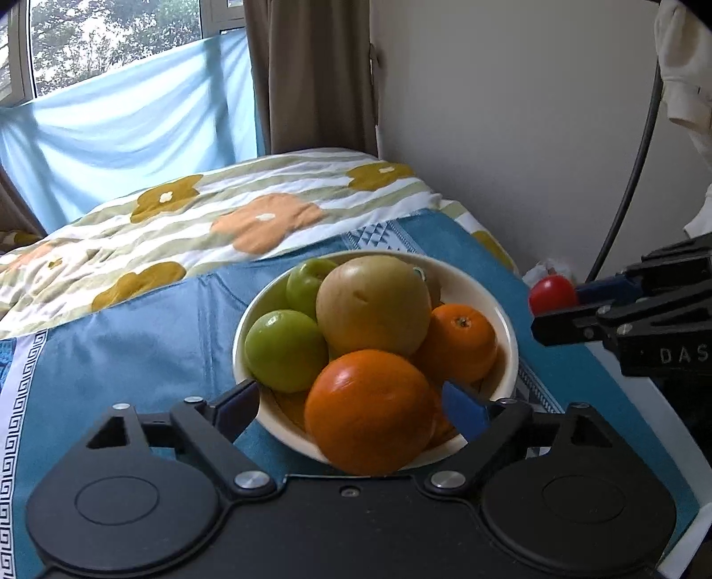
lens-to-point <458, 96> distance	85.3 centimeters
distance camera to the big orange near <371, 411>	13.5 centimeters
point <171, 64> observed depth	98.7 centimeters
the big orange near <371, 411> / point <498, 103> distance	94.6 centimeters
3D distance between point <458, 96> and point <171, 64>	119.5 centimeters
